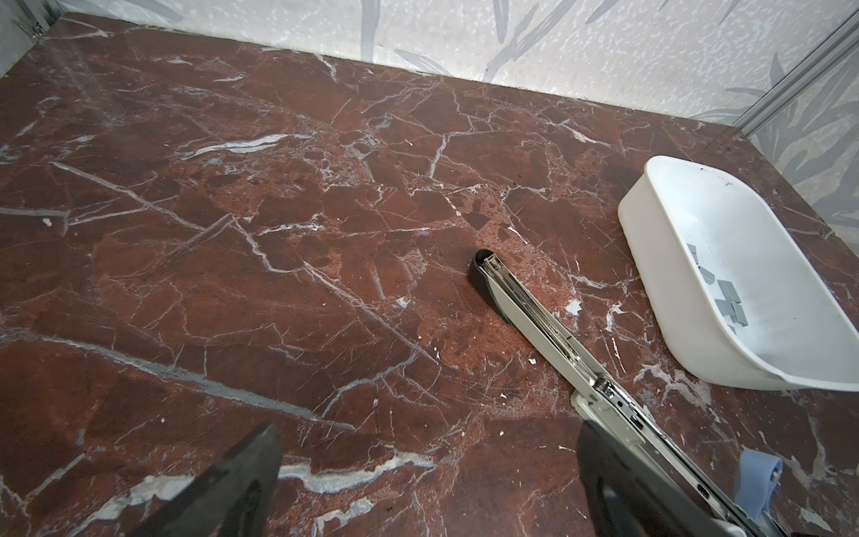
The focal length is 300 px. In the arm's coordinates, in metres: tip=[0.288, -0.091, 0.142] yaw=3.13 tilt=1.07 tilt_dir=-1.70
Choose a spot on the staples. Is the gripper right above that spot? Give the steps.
Staples: at (725, 287)
Where the gripper would land: (381, 464)
Error right in the image ≈ 0.392 m
Error up in the image ≈ 0.168 m
Image right, in the arm's axes = (cos(yaw), sin(yaw)) = (cos(3.13), sin(3.13)) = (-1.000, 0.012)
Image up, in the arm's axes = (-sin(yaw), cos(yaw)) = (-0.012, -1.000)
Move = error right * image right + error up * image up = 0.392 * (-1.000, 0.012) + 0.168 * (-0.012, -1.000) = (-0.394, -0.163) m
Goal = tip + move = (0.288, -0.091) + (-0.394, -0.163) = (-0.106, -0.254) m
Distance to move = sqrt((-0.394)^2 + (-0.163)^2) = 0.426 m
Lined up (within 0.02 m)? 0.426 >= 0.02, so no
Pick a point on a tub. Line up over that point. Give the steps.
Tub: at (660, 279)
Where the gripper would land: (381, 464)
Error right in the image ≈ 0.268 m
Error up in the image ≈ 0.150 m
Image right, in the arm's axes = (cos(yaw), sin(yaw)) = (cos(3.13), sin(3.13)) = (-1.000, 0.012)
Image up, in the arm's axes = (-sin(yaw), cos(yaw)) = (-0.012, -1.000)
Move = error right * image right + error up * image up = 0.268 * (-1.000, 0.012) + 0.150 * (-0.012, -1.000) = (-0.270, -0.147) m
Goal = tip + move = (0.288, -0.091) + (-0.270, -0.147) = (0.018, -0.238) m
Distance to move = sqrt((-0.270)^2 + (-0.147)^2) = 0.307 m
Lined up before moving (within 0.02 m)? 0.307 >= 0.02, so no
